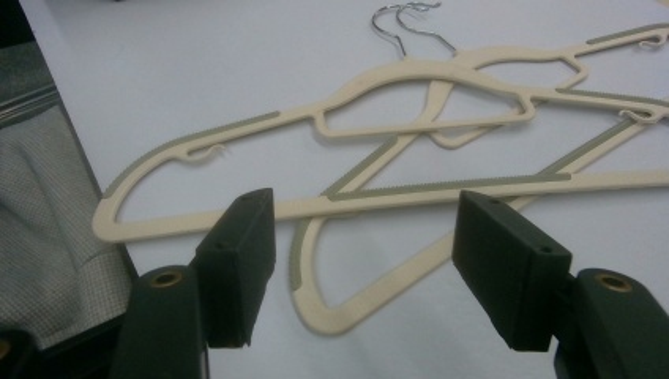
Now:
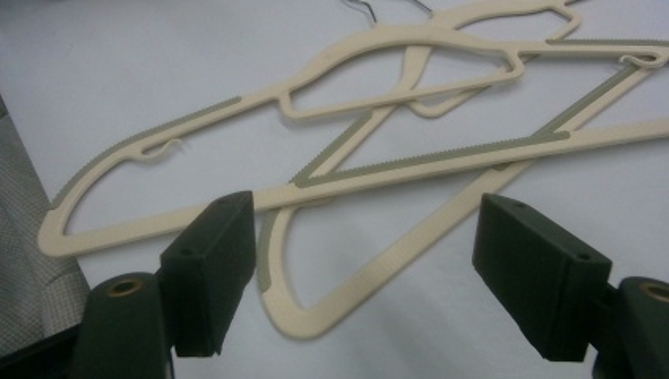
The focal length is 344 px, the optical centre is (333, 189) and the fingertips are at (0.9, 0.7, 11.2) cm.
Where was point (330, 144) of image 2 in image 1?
[358, 164]
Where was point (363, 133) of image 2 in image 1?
[388, 156]
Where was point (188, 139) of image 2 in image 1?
[230, 146]
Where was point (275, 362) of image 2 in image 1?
[301, 353]
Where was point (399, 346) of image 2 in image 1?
[411, 348]
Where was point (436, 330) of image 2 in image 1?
[443, 338]
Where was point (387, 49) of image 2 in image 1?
[413, 81]
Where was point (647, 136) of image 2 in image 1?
[638, 185]
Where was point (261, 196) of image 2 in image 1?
[294, 204]
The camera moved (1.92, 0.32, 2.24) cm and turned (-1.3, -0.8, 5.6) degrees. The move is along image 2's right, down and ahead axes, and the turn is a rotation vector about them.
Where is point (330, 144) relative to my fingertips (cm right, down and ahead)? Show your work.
Same point in image 1: (358, 164)
Lens distortion: small
Without the rotation = (358, 164) rotated by (1.3, 0.8, -5.6) degrees = (360, 154)
Shift in x = 360 - 330 = 30 px
Pixels from centre = 360 - 333 = 27 px
Depth = (focal length × move right - pixels from centre × move ahead) / shift = (344 × 1.92 - 27 × 2.24) / 30 = (660.48 - 60.48) / 30 = 600 / 30 = 20.0 cm
Right of the camera = (x - centre x) × depth / focal length = (330 - 333) × 20.0 / 344 = -0.2 cm
Down from the camera = (y - centre y) × depth / focal length = (144 - 189) × 20.0 / 344 = -2.6 cm
From the fingertips = (right, down, depth) - fingertips = (-0.2, -2.6, 20.0) - (0.9, 0.7, 11.2) = (-1.1, -3.3, 8.8) cm
Between the fingers? no
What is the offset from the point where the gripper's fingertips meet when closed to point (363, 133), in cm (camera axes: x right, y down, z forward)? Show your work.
Same point in image 1: (388, 156)
Lens distortion: small
Without the rotation = (388, 156) rotated by (1.3, 0.8, -5.6) degrees = (389, 143)
Shift in x = 389 - 363 = 26 px
Pixels from centre = 389 - 333 = 56 px
Depth = (focal length × move right - pixels from centre × move ahead) / shift = (344 × 1.92 - 56 × 2.24) / 26 = (660.48 - 125.44) / 26 = 535.04 / 26 = 20.6 cm
Right of the camera = (x - centre x) × depth / focal length = (363 - 333) × 20.6 / 344 = 1.8 cm
Down from the camera = (y - centre y) × depth / focal length = (133 - 189) × 20.6 / 344 = -3.4 cm
From the fingertips = (right, down, depth) - fingertips = (1.8, -3.4, 20.6) - (0.9, 0.7, 11.2) = (0.9, -4.1, 9.4) cm
Between the fingers? no
